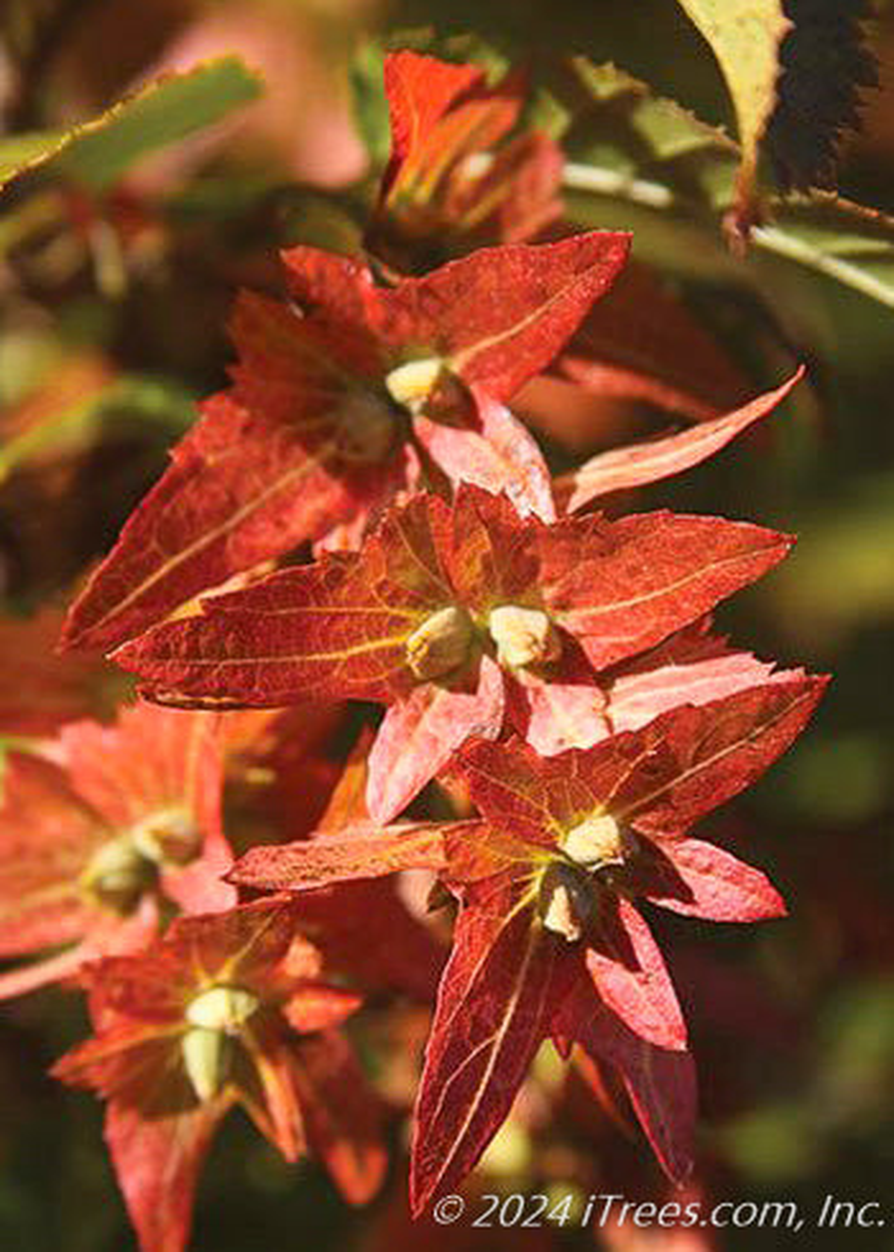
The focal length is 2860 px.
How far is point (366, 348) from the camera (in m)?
0.19
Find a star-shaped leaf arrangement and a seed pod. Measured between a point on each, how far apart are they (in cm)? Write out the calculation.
Star-shaped leaf arrangement: pixel (458, 624), depth ≈ 18.3 cm
Seed pod: pixel (565, 900), depth ≈ 17.6 cm
Offset in the image plane ≈ 1.8 cm
Depth offset = 18.3 − 17.6 = 0.7 cm
Straight-line distance = √(offset in the image plane² + depth offset²) = √(1.8² + 0.7²) = 1.9 cm
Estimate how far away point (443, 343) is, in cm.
19.0
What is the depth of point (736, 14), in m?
0.17
